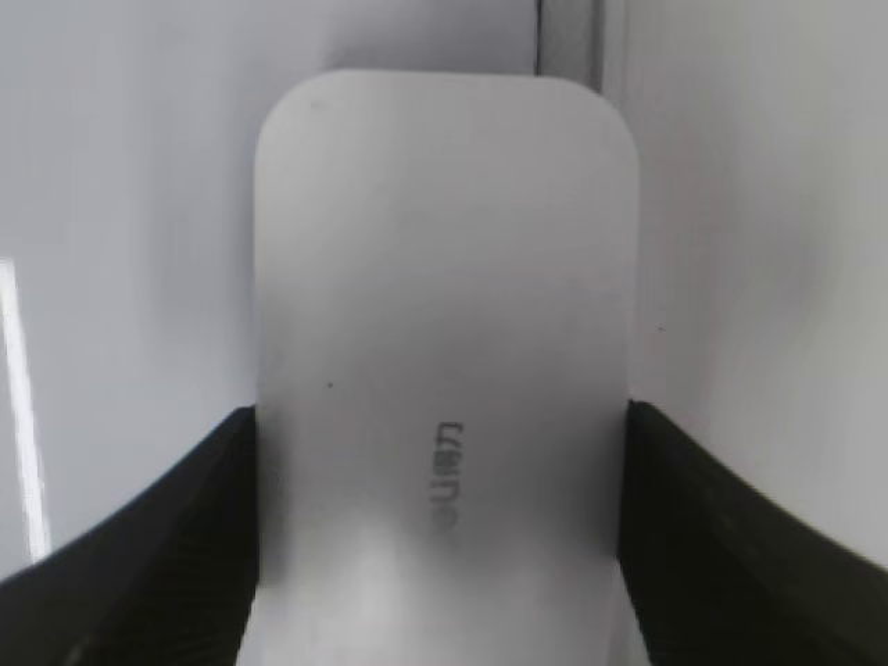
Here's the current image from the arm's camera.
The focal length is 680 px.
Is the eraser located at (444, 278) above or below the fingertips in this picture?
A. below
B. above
B. above
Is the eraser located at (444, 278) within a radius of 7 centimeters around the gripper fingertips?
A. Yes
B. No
A. Yes
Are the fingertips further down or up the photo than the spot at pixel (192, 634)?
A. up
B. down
A. up
